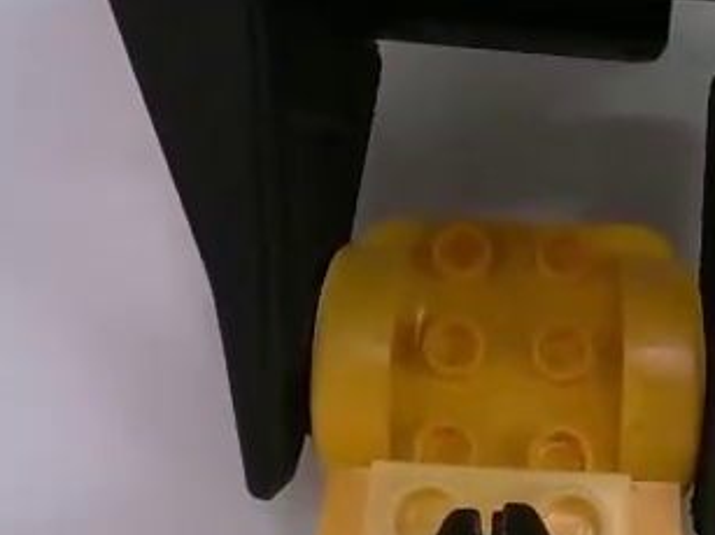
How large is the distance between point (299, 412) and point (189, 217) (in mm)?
34

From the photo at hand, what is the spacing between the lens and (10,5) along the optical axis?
20.8cm

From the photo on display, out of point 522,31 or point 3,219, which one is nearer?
point 522,31

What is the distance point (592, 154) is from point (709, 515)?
0.08 m

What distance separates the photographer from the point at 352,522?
0.13 m

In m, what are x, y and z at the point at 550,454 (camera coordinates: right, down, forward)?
(0.027, 0.026, 0.124)

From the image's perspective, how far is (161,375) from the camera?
16.5cm

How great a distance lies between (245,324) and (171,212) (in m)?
0.06

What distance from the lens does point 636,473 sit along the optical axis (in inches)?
4.74

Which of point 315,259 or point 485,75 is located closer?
point 315,259

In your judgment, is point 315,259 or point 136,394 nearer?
point 315,259

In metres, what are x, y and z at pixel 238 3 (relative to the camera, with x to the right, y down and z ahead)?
(-0.013, -0.030, 0.105)

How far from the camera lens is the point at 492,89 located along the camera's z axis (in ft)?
0.59

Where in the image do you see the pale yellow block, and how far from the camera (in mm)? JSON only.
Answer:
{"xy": [613, 531], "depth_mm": 108}

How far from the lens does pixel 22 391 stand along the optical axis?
16.7 centimetres

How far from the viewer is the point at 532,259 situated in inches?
5.18

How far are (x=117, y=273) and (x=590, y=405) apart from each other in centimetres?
9.3

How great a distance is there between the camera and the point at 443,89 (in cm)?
18.2
